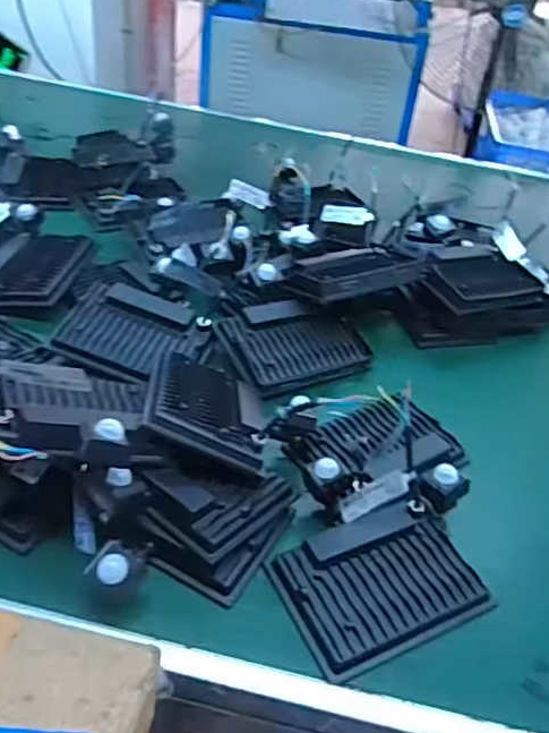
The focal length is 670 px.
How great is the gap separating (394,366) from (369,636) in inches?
20.64

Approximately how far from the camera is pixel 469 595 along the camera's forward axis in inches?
24.22

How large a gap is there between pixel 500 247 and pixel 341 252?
24.4cm

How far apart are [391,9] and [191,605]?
1975 mm

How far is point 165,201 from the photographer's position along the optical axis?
3.620 ft

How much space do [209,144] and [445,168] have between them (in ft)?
1.859

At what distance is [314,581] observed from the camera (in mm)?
613

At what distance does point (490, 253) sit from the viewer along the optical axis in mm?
1034

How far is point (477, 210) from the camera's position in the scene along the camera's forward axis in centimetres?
109.2

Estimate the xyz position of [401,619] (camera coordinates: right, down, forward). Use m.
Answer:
(0.112, 0.222, 0.592)

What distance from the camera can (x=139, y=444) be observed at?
2.057 ft

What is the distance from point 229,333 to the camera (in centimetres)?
85.3

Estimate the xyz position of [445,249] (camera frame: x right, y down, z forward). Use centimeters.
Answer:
(26.3, -18.0, 101.5)

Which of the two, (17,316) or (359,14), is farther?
(359,14)

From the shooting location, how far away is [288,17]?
2.217 m

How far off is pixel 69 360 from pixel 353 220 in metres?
0.482

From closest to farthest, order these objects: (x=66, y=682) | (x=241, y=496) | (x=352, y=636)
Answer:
(x=66, y=682) < (x=352, y=636) < (x=241, y=496)

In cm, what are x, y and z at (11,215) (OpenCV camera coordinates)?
(-39.1, -22.4, 99.4)

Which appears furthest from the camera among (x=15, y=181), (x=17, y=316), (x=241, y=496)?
(x=15, y=181)

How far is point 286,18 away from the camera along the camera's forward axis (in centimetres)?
221.4

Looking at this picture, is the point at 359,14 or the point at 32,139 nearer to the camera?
the point at 32,139

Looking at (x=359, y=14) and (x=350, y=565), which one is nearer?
(x=350, y=565)

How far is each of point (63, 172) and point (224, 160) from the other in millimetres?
392
